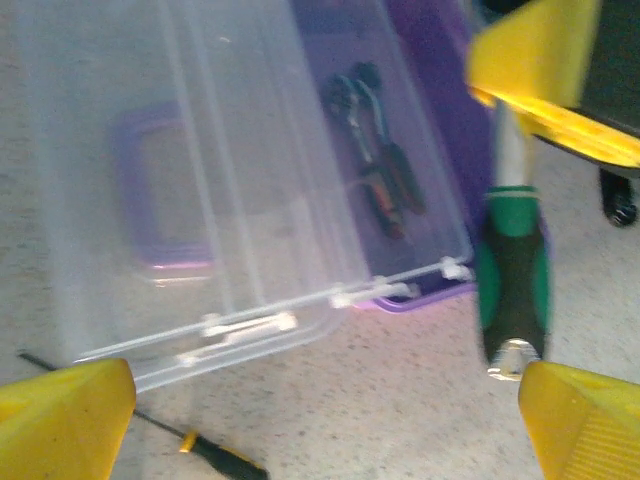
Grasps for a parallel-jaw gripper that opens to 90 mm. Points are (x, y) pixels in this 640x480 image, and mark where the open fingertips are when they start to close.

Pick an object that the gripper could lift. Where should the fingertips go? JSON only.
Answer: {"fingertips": [[269, 283], [285, 341]]}

